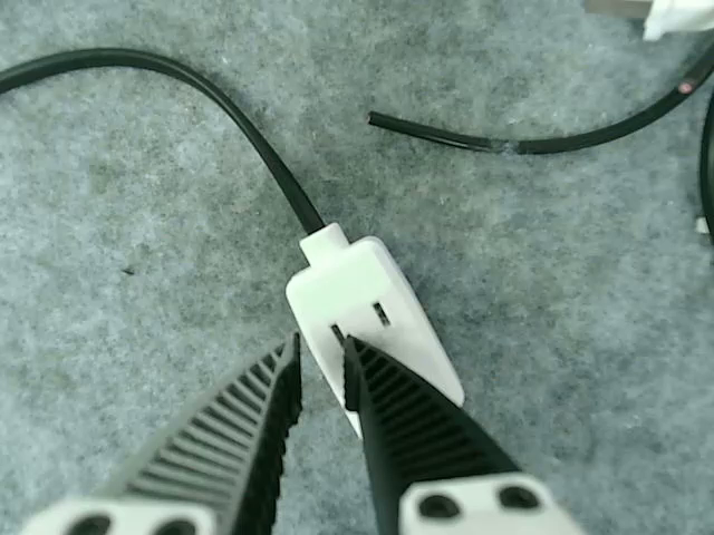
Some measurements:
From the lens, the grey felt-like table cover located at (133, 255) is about 13.5 centimetres away.
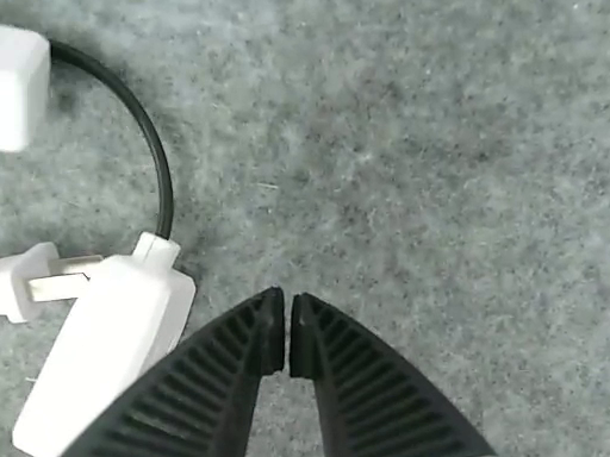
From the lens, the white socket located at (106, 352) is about 13.1 centimetres away.
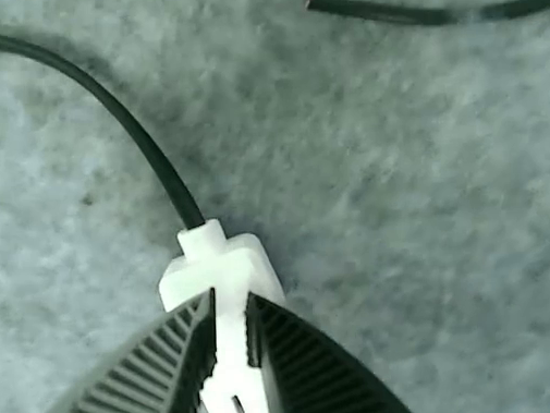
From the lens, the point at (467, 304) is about 14.1 centimetres away.
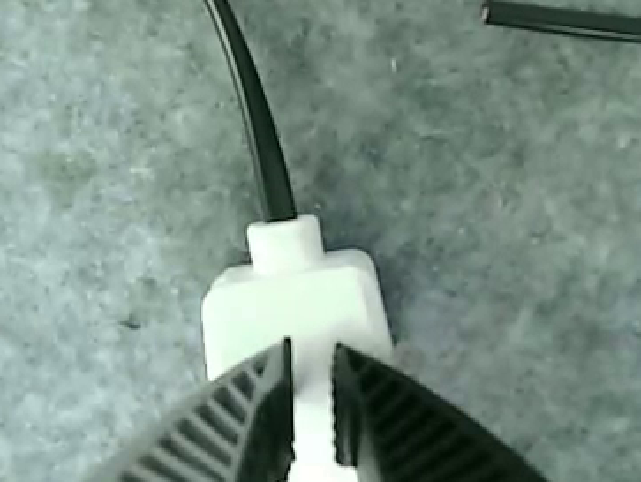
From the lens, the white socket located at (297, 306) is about 12.3 centimetres away.
